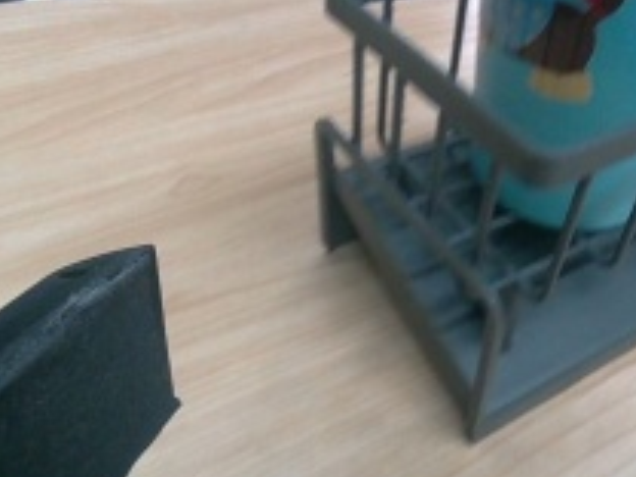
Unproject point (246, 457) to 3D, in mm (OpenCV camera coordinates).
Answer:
(-20, 62, 191)

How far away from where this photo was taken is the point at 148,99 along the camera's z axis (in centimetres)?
32.5

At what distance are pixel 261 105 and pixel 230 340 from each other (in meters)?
0.139

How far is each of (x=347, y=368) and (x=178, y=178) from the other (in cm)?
11.6

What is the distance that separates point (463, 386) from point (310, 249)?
0.086m

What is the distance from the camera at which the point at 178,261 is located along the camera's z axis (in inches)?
9.76

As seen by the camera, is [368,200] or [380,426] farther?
[368,200]

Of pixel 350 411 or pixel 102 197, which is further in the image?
pixel 102 197

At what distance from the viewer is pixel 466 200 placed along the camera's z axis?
0.209 metres

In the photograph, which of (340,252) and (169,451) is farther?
(340,252)

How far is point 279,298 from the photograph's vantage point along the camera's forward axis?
0.234 meters

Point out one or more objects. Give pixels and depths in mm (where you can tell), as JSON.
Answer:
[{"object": "teal cup", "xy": [634, 25], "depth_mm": 137}, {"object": "basket", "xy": [570, 285]}]

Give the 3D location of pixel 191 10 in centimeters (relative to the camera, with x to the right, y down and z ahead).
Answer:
(-6.9, -12.8, 39.2)

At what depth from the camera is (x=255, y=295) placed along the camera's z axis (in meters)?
0.235

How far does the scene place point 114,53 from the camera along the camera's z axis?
1.167 ft

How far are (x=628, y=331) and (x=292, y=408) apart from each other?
10.9 centimetres

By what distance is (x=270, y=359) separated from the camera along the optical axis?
0.707 ft

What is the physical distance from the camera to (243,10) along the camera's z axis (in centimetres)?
39.4
